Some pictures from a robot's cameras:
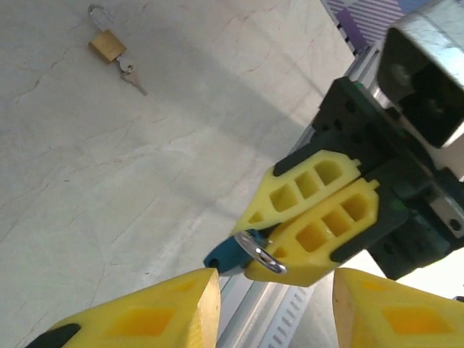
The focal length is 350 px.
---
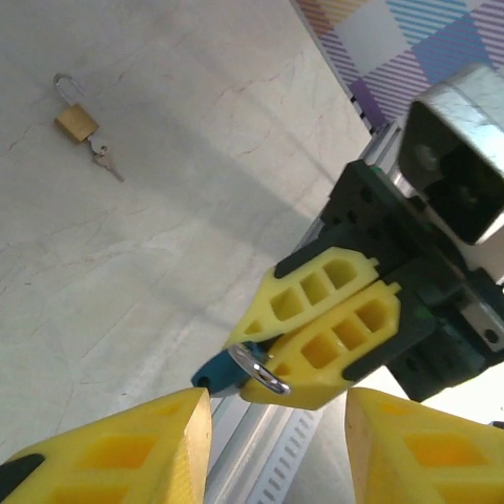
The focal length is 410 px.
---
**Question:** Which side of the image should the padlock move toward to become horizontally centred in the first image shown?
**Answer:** right

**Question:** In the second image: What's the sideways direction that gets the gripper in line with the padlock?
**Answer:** left

